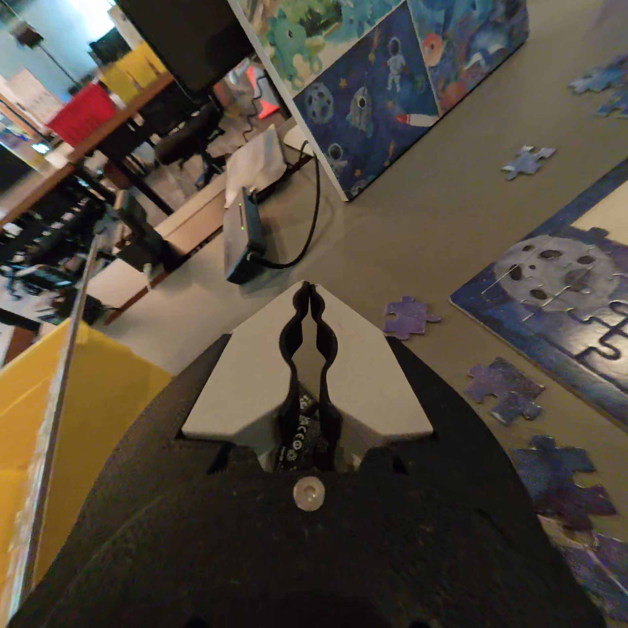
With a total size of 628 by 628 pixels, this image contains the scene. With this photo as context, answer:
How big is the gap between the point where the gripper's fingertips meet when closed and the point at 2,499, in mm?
383

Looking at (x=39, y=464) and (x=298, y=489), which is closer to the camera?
(x=298, y=489)

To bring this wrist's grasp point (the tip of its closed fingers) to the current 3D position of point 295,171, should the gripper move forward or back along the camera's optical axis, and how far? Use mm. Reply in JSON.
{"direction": "forward", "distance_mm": 239}

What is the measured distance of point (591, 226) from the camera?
0.181 m

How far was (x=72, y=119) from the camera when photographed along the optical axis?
1.100m

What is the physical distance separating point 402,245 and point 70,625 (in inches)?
10.14

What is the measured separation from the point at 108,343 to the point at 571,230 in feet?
1.182

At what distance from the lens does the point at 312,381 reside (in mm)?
210

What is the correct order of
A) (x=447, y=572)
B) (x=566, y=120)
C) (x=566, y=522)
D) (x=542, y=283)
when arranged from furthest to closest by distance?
(x=566, y=120), (x=542, y=283), (x=566, y=522), (x=447, y=572)

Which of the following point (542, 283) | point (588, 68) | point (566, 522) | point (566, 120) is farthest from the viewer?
point (588, 68)

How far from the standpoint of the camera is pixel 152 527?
4.6cm

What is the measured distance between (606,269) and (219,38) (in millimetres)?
338

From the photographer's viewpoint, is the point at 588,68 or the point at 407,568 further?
the point at 588,68

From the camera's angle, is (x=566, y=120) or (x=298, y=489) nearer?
(x=298, y=489)

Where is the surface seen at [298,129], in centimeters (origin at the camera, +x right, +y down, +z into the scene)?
(-2.6, -31.3, 44.7)

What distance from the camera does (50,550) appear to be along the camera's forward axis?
105 millimetres

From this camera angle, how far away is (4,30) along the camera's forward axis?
3.220m

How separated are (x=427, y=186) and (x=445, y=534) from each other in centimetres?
29.0

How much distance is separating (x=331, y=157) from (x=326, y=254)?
9.9 cm

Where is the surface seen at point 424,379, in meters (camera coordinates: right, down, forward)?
(0.033, 0.020, 0.079)

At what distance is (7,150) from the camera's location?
1.419 metres

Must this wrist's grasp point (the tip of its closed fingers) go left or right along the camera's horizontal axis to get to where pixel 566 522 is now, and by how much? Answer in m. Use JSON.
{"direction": "right", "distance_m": 0.116}

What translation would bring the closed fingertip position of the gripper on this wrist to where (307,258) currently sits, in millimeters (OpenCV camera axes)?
(-7, -46, 132)

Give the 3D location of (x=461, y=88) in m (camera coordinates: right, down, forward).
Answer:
(0.169, -0.259, 0.304)

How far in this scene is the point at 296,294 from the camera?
12.1 cm

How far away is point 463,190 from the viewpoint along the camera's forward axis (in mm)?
243

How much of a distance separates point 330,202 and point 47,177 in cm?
155.1
